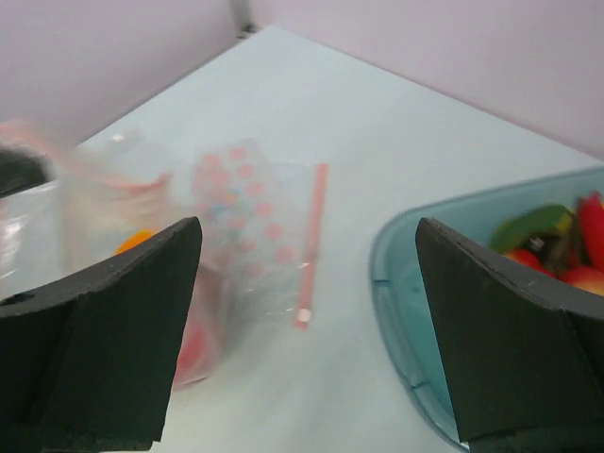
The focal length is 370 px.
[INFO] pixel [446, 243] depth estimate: 117 millimetres
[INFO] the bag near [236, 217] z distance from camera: 585 millimetres
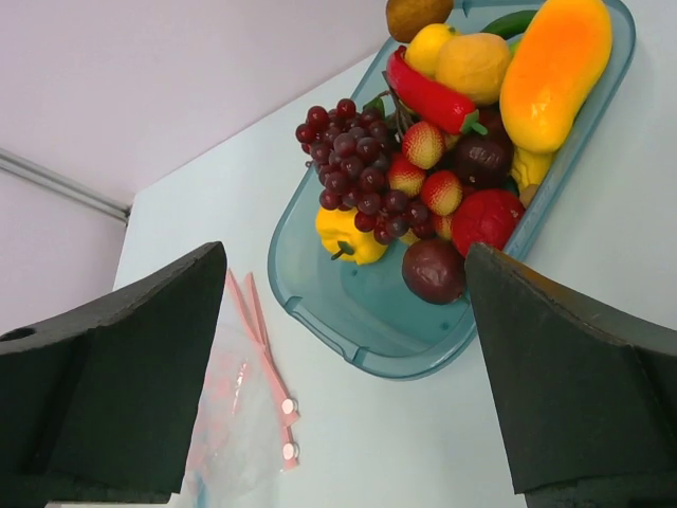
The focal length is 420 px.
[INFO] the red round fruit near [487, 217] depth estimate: 325 millimetres
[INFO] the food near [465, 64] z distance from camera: 343 millimetres
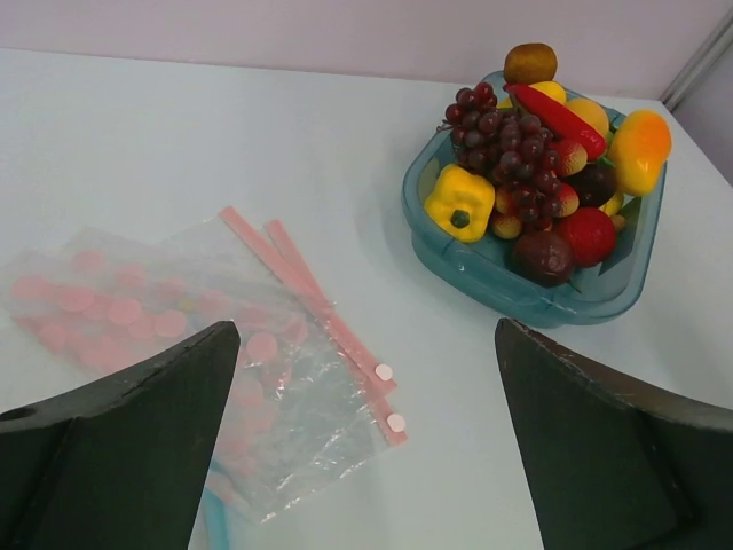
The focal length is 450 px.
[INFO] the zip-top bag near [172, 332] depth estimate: 380 millimetres
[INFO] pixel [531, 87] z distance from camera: 522 millimetres
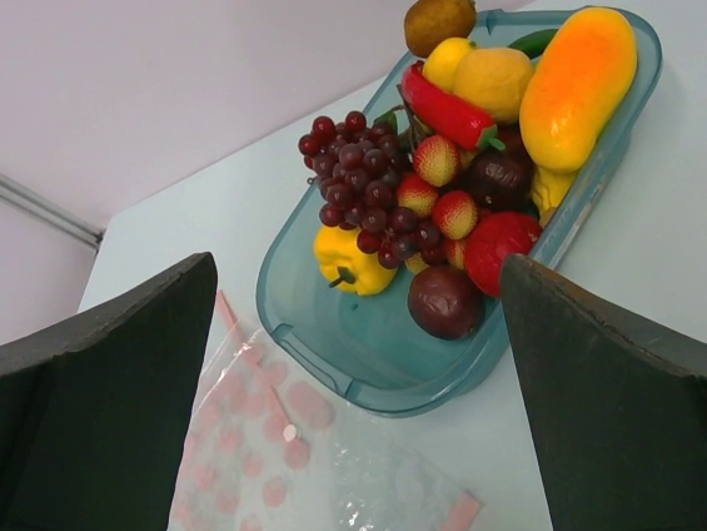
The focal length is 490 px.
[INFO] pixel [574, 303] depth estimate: 102 millimetres
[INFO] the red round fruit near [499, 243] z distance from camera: 354 millimetres
